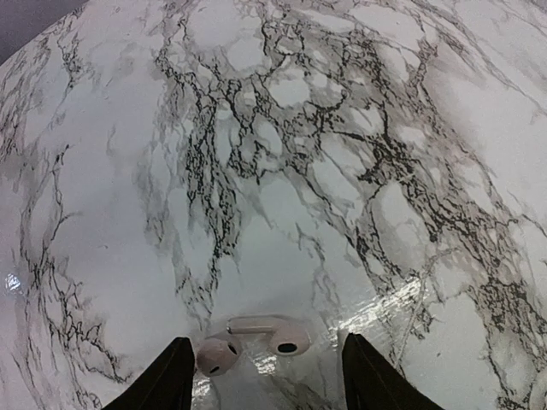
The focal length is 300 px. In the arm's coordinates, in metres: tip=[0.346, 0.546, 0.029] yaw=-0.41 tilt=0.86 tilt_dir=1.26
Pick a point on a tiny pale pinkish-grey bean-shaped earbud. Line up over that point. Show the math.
Tiny pale pinkish-grey bean-shaped earbud: at (219, 352)
Where the gripper would land: (272, 349)
Gap right in the image ≈ -0.019 m
Gap up in the image ≈ -0.001 m
Image right, in the arm's axes = (cos(yaw), sin(yaw)) = (cos(-0.41), sin(-0.41)) = (0.917, -0.399)
Image up, in the arm's axes = (-sin(yaw), cos(yaw)) = (0.399, 0.917)
Move = gap right × image right + gap up × image up = -0.019 × (0.917, -0.399) + (-0.001) × (0.399, 0.917) = (-0.018, 0.007) m
New position = tip + move = (0.346, 0.546) + (-0.018, 0.007) = (0.328, 0.553) m
Length of the move = √((-0.018)² + 0.007²) = 0.019 m
Lined up already (within 0.02 m)? 0.019 < 0.02, so yes
